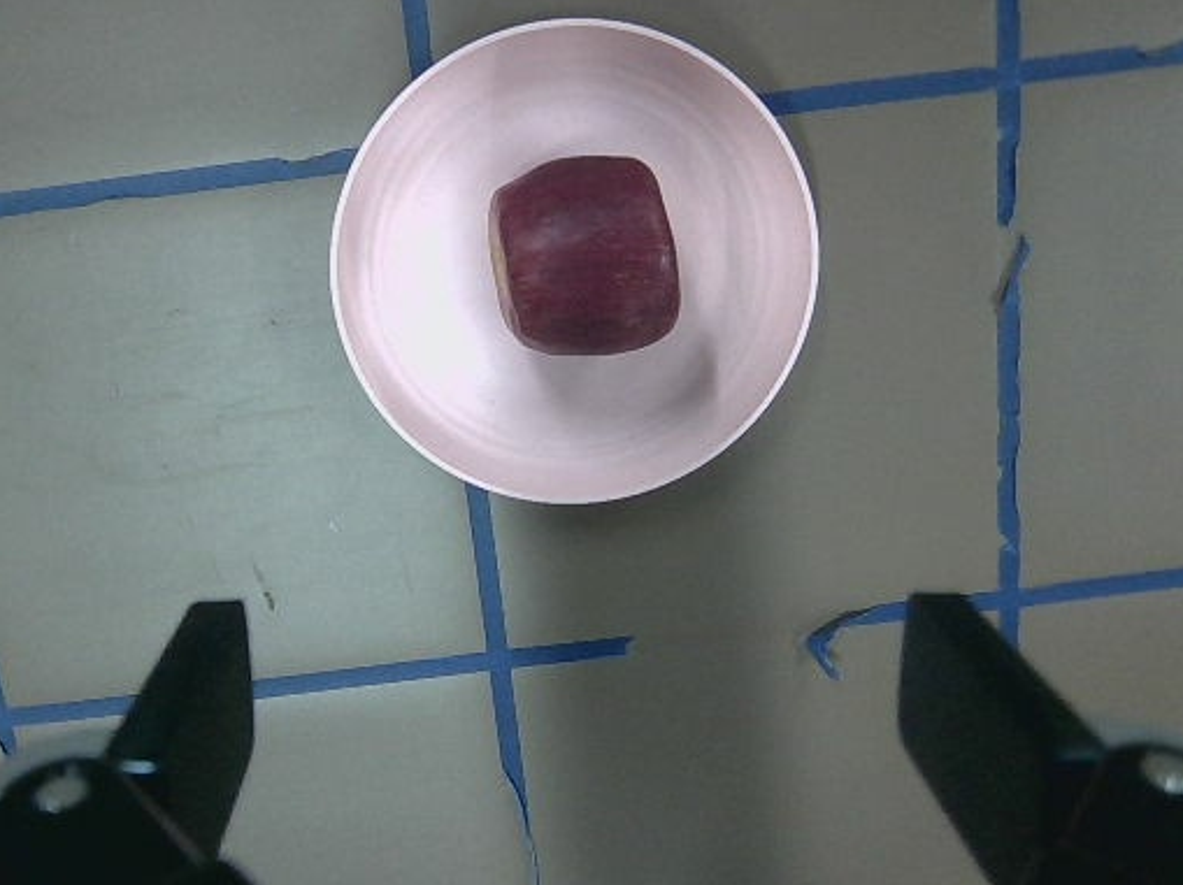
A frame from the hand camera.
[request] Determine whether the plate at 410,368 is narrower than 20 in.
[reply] yes
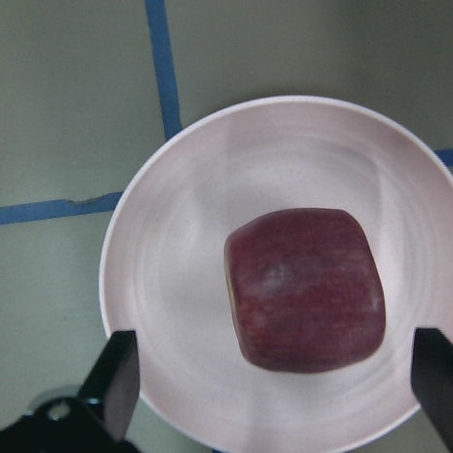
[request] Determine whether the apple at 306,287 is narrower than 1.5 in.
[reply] no
